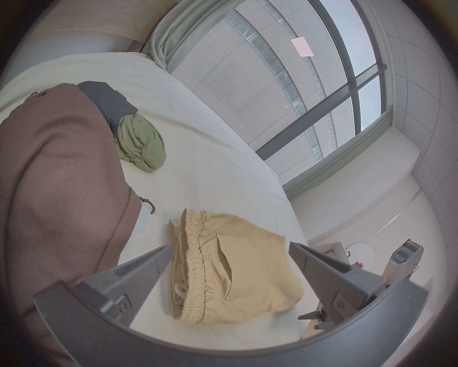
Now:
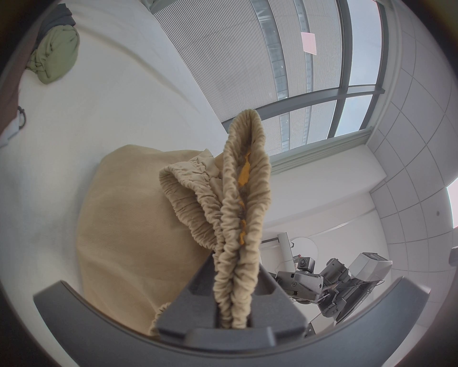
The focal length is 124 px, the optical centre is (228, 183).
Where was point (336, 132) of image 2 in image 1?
[361, 126]
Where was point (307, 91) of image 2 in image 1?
[322, 99]
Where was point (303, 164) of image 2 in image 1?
[340, 168]
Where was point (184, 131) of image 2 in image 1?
[242, 178]
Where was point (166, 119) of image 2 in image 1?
[231, 174]
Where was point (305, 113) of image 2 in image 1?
[327, 120]
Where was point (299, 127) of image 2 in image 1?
[326, 134]
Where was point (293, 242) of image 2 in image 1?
[348, 250]
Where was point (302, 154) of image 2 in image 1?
[337, 159]
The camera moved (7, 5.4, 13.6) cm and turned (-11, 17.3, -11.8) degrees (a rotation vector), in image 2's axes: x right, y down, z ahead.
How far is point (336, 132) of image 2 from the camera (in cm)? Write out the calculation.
In image 1: (361, 126)
Lens distortion: too large to triangulate
Depth by eye ≈ 158.3 cm
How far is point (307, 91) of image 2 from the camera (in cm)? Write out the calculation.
In image 1: (322, 99)
Lens distortion: too large to triangulate
Depth by eye ≈ 107.5 cm
